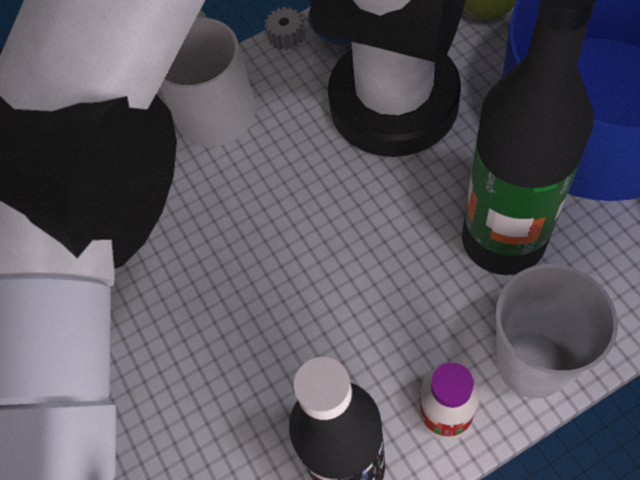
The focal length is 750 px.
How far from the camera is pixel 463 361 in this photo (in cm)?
63.6

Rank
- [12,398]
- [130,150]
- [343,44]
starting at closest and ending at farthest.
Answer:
[12,398] < [130,150] < [343,44]

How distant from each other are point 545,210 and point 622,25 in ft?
0.968

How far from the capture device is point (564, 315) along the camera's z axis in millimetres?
597

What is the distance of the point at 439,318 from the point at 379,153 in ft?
0.577

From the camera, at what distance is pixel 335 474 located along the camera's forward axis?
0.474 metres

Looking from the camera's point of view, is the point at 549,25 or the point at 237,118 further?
the point at 237,118

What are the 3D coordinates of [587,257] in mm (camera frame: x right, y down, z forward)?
(238, 16, 668)

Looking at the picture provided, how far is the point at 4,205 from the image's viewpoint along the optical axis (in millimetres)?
364

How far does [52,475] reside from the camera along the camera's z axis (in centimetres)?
34.3

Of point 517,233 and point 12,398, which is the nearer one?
point 12,398

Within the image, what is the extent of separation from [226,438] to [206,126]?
29.7cm

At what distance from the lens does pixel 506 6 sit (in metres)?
0.768

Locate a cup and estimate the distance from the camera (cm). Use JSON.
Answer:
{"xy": [552, 328], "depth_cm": 62.1}

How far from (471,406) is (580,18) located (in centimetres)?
28.0

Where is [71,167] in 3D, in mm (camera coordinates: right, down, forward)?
(-115, -34, 348)

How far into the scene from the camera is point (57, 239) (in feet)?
1.195

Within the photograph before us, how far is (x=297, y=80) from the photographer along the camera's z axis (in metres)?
0.790
